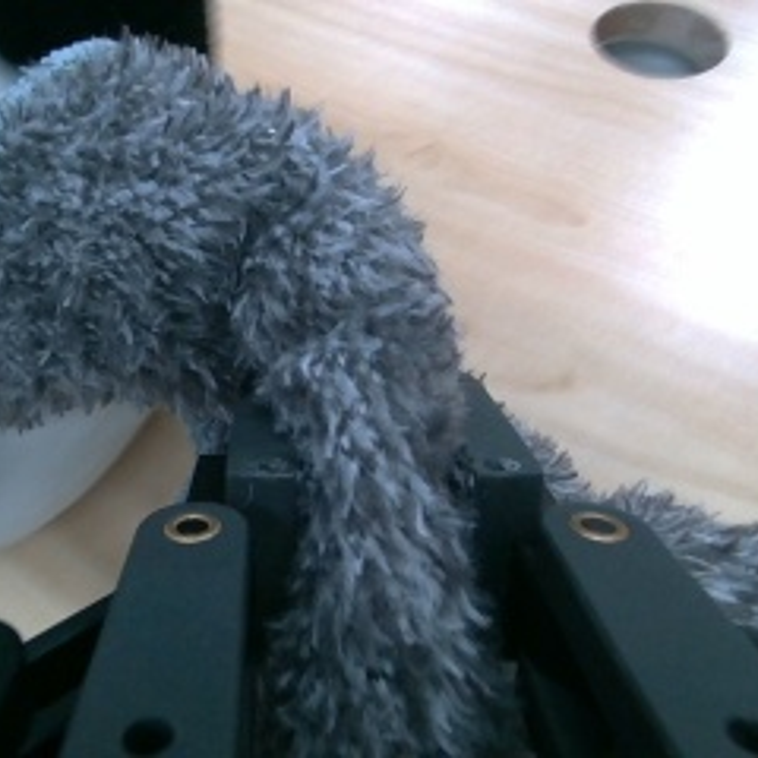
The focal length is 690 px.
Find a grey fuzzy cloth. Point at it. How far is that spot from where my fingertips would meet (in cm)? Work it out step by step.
Where the fingertips would meet: at (352, 418), depth ≈ 11.2 cm
Grey fuzzy cloth: at (263, 317), depth ≈ 8.7 cm
Forward = object depth - fingertip depth = 8.7 - 11.2 = -2.5 cm
Right of the fingertips ≈ -1.3 cm
Down from the fingertips ≈ -1.4 cm
Total distance = √(forward² + right² + down²) = √((-2.5)² + (-1.3)² + (-1.4)²) = 3.1 cm
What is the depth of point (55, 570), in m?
0.174
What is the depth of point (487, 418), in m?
0.089
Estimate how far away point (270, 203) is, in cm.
8.9
